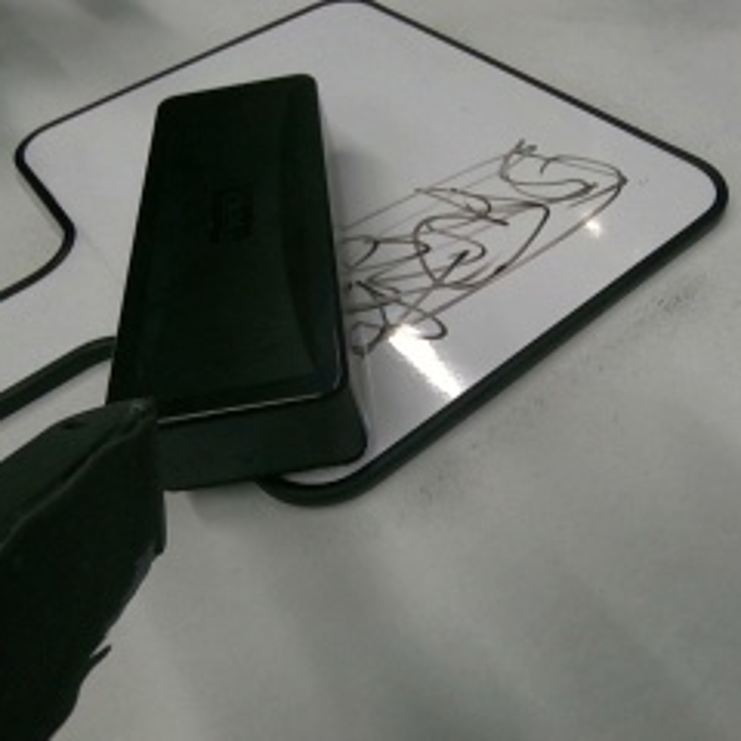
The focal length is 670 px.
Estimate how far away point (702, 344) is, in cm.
16.6
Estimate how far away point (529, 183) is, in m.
0.207
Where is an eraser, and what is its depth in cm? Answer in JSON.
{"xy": [230, 263], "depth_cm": 15.4}
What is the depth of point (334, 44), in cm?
27.5
